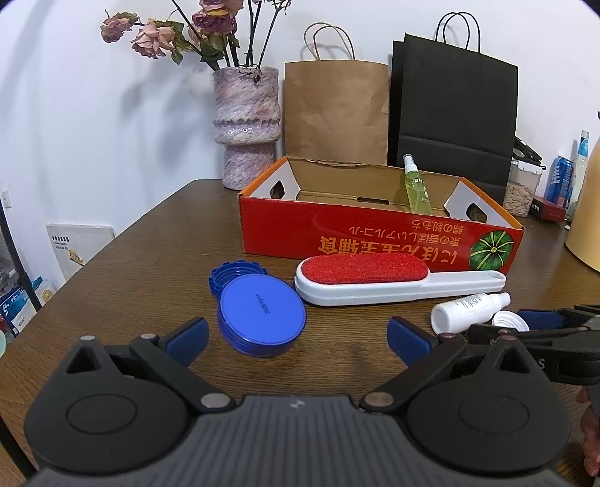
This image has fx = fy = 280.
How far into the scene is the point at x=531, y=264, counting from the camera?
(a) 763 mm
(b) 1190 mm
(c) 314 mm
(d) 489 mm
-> c
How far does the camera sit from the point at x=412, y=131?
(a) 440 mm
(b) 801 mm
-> a
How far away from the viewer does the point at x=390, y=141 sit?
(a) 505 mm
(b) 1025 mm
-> a
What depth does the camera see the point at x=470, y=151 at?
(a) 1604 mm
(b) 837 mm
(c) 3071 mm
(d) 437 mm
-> d
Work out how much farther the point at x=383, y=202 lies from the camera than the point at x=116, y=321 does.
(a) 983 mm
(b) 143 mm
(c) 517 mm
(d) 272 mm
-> d
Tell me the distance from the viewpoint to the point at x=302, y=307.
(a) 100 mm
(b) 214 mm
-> b
